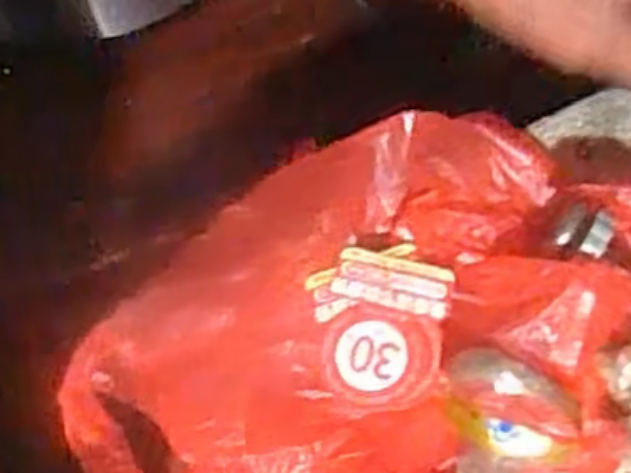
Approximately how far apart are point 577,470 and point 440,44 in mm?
344

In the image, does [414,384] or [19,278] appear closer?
[414,384]

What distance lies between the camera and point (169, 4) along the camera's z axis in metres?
0.671

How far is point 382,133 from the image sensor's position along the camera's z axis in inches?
19.32

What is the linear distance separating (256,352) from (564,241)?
0.148m

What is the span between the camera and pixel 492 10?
35.4 centimetres

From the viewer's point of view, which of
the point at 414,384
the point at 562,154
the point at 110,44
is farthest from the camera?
the point at 110,44

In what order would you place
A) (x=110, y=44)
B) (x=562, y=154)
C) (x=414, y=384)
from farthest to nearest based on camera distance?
1. (x=110, y=44)
2. (x=562, y=154)
3. (x=414, y=384)

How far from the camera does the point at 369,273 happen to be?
0.478 m

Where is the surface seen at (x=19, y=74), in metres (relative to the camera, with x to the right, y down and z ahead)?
(-0.184, -0.100, 0.648)

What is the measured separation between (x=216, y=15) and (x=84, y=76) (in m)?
0.094

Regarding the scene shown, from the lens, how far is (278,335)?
476mm

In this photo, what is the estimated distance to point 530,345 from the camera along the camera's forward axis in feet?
1.481

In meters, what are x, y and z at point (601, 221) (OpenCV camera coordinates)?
(0.128, -0.007, 0.459)

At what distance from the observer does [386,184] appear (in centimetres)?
49.3

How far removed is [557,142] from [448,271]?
10.1cm

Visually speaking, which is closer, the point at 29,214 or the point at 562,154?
the point at 562,154

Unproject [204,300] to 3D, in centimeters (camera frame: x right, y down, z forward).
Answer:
(-4.9, 2.8, 46.2)

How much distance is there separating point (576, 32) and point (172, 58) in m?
0.365

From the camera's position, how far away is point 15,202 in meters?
0.661

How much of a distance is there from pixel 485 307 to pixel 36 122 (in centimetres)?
33.5

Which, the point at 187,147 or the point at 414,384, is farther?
the point at 187,147

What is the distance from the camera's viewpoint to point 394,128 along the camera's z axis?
0.492 m
